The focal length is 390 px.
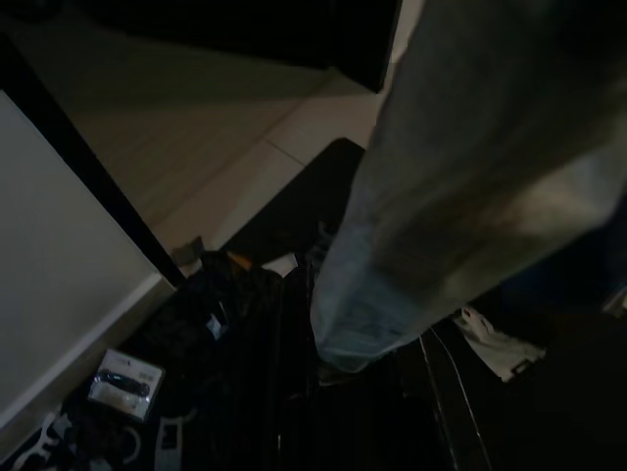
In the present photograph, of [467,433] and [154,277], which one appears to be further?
[154,277]

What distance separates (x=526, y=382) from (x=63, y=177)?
64.5 centimetres

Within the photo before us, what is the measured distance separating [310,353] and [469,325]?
1.754 ft

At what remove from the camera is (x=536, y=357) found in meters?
0.547

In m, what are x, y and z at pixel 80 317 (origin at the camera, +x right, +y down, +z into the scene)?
(-0.310, 0.106, 0.524)

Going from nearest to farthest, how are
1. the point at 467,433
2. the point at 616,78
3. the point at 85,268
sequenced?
the point at 616,78 < the point at 467,433 < the point at 85,268

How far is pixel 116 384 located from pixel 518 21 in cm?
65.3

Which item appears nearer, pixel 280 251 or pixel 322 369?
pixel 322 369

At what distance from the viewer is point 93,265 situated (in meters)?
0.492

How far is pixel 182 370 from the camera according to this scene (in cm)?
56.3

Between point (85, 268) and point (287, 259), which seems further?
point (287, 259)

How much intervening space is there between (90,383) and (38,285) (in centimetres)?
20.4

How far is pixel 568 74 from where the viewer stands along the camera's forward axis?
38 mm

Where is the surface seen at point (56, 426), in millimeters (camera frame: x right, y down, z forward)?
(-363, 266, 555)

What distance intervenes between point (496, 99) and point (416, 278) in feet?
0.085

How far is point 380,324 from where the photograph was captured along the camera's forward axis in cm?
6.1

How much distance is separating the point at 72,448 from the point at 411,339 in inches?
25.48

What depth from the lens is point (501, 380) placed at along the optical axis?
0.552 meters

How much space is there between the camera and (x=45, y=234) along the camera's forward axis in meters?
0.422

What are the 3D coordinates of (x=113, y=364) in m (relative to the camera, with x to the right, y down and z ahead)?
(-0.292, 0.185, 0.575)

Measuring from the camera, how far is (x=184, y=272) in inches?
24.98

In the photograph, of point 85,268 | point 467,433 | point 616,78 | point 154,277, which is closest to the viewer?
point 616,78

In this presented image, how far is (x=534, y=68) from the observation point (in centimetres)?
3.9
